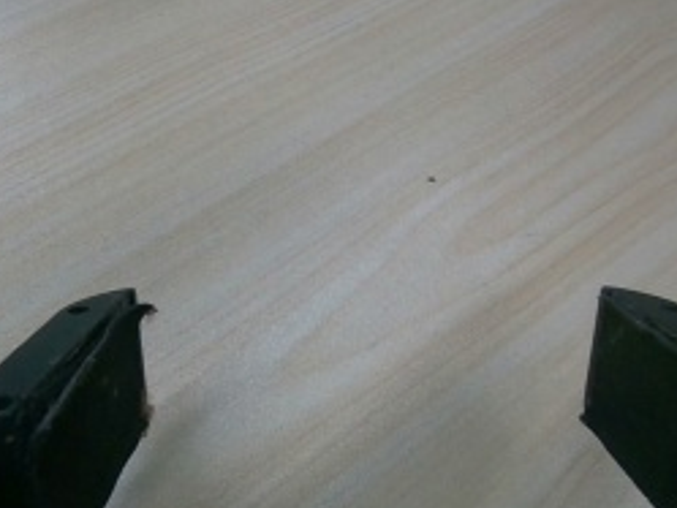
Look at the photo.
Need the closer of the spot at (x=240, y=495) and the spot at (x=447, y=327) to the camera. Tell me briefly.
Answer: Looks like the spot at (x=240, y=495).
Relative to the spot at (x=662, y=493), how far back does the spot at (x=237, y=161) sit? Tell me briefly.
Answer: Estimated 69 mm.
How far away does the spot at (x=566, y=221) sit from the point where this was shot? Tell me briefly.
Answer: Maybe 149 mm.
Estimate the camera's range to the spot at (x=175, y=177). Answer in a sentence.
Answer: The depth is 143 mm.
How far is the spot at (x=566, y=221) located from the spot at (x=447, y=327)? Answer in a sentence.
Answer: They're about 45 mm apart.
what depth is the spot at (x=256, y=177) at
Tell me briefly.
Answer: 145 mm.
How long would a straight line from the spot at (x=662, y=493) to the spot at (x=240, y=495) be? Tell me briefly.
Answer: About 70 mm apart.
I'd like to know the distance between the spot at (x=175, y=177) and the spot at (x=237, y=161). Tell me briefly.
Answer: Around 16 mm.
